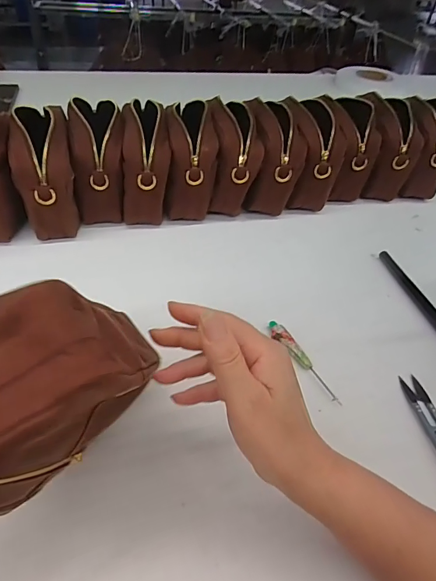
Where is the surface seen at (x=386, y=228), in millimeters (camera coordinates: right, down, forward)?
(269, -99, 655)

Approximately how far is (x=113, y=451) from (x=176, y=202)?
0.36 m

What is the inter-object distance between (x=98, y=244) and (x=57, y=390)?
41.6 cm

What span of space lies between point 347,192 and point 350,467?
526 mm

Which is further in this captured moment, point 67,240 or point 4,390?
point 67,240

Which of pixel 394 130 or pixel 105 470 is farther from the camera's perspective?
pixel 394 130

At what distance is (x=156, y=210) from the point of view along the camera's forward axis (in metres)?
0.57

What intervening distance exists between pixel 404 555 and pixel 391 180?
22.99 inches

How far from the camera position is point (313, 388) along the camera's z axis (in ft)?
1.35

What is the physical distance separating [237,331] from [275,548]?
175 millimetres

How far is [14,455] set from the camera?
19.2 cm

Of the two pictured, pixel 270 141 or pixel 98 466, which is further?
pixel 270 141

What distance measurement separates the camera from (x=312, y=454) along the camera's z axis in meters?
0.25

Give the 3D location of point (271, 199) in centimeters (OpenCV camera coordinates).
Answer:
(8.0, -13.7, 61.7)

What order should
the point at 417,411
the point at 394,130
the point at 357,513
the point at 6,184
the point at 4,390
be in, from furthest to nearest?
the point at 394,130 → the point at 6,184 → the point at 417,411 → the point at 357,513 → the point at 4,390

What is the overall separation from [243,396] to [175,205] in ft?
1.32

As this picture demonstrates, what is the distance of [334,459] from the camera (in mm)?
257

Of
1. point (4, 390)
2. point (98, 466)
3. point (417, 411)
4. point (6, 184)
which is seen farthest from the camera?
point (6, 184)

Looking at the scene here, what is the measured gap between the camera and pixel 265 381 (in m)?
0.25

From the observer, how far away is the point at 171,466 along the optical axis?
34.1cm

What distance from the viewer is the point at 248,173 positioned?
0.57 m

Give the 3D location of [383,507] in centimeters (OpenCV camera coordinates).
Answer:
(10.0, 13.0, 24.6)

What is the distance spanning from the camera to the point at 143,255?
57.3 centimetres
